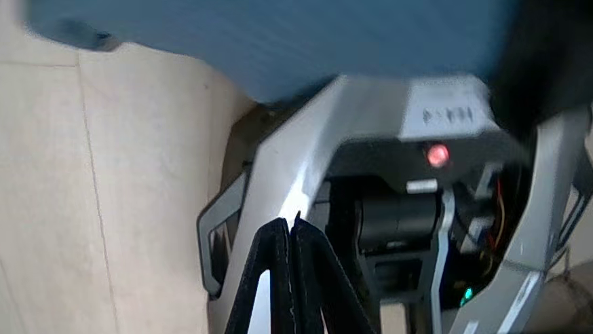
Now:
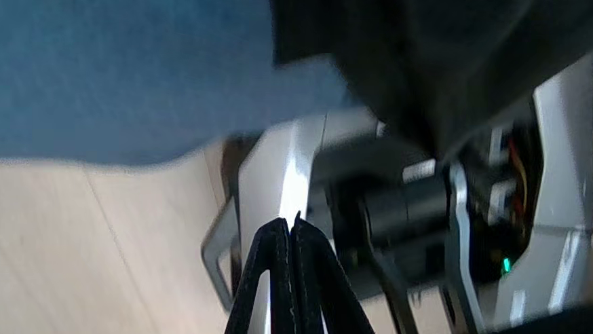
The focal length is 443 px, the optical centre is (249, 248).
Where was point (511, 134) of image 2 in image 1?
[499, 176]
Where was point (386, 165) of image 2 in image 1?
[393, 175]
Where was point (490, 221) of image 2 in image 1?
[463, 250]
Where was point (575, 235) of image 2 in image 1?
[534, 276]
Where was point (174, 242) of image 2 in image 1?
[155, 208]
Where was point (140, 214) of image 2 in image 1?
[128, 172]
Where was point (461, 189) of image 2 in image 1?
[448, 214]
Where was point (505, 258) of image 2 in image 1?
[468, 287]
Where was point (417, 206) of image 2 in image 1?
[407, 221]
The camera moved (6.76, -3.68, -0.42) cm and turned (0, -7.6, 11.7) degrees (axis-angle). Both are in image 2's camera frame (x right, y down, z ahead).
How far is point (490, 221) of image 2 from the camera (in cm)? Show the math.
Match in image 1: (463, 250)
Lens distortion: small
Corrected for the turn = (463, 250) rotated by (0, 7.6, -11.7) degrees = (536, 197)
Parallax in x = 536 - 490 = 46 px
Pixels from centre = 536 - 249 = 287 px
Depth = (focal length * move right - pixels from centre * move ahead) / parallax = (443 * 6.76 - 287 * (-0.42)) / 46 = (2994.68 - (-120.54)) / 46 = 3115.22 / 46 = 67.7 cm
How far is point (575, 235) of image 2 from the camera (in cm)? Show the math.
Match in image 1: (534, 276)
Lens distortion: small
Corrected for the turn = (534, 276) rotated by (0, 7.6, -11.7) degrees = (625, 208)
Parallax in x = 625 - 575 = 50 px
Pixels from centre = 625 - 249 = 376 px
Depth = (focal length * move right - pixels from centre * move ahead) / parallax = (443 * 6.76 - 376 * (-0.42)) / 50 = (2994.68 - (-157.92)) / 50 = 3152.6 / 50 = 63.1 cm
